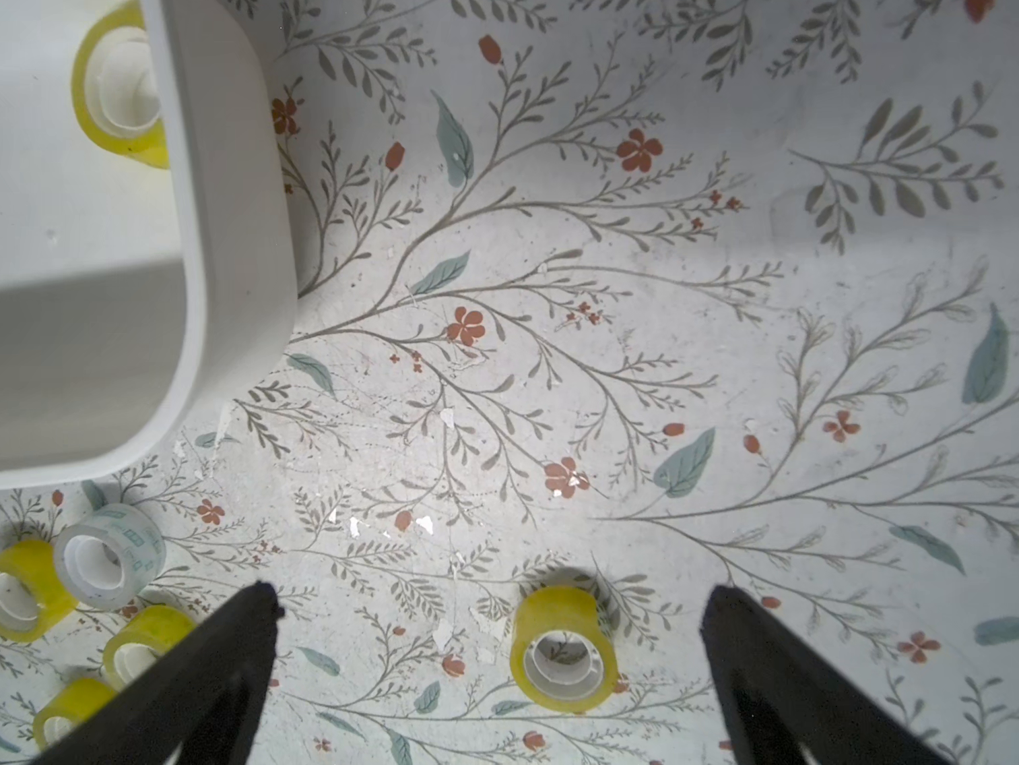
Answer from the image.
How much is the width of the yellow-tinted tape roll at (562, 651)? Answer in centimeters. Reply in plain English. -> Around 4.5 cm across.
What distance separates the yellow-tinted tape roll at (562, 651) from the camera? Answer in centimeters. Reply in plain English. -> Maybe 22.3 cm.
